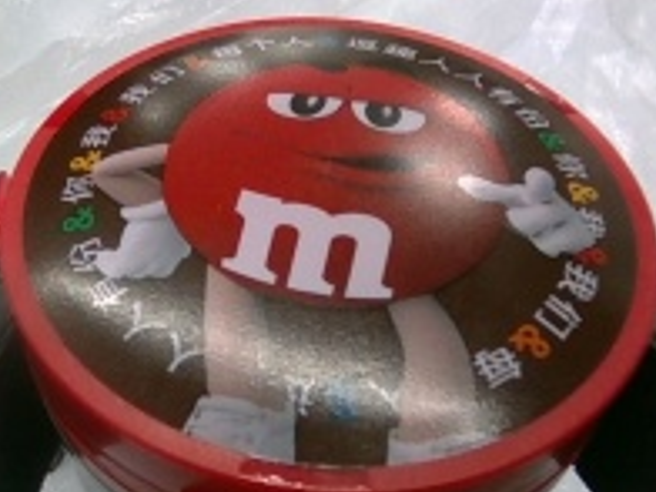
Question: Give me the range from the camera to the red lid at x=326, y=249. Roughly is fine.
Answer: 7 cm

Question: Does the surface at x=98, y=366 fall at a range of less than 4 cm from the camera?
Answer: no

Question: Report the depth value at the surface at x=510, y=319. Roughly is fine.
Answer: 7 cm

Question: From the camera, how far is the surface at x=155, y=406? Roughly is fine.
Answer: 6 cm

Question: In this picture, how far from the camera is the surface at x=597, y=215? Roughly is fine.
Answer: 8 cm

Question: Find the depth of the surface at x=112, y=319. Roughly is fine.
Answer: 6 cm

